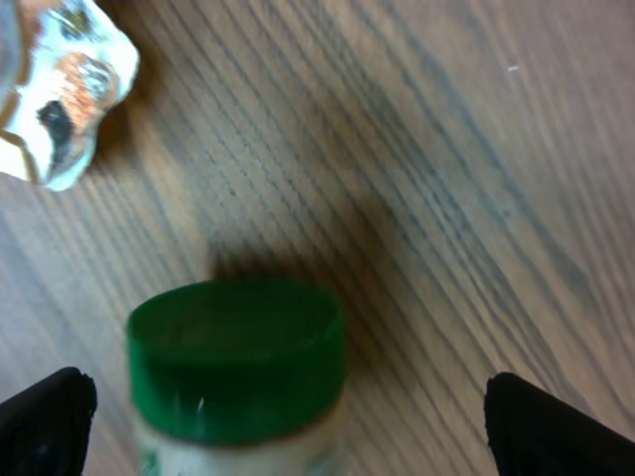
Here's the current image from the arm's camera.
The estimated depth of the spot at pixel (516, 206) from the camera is 16 cm.
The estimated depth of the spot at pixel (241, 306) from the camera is 14 cm.
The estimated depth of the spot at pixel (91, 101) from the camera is 14 cm.
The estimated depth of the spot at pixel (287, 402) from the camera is 11 cm.
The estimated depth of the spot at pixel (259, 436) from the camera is 11 cm.
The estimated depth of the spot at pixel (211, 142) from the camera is 16 cm.
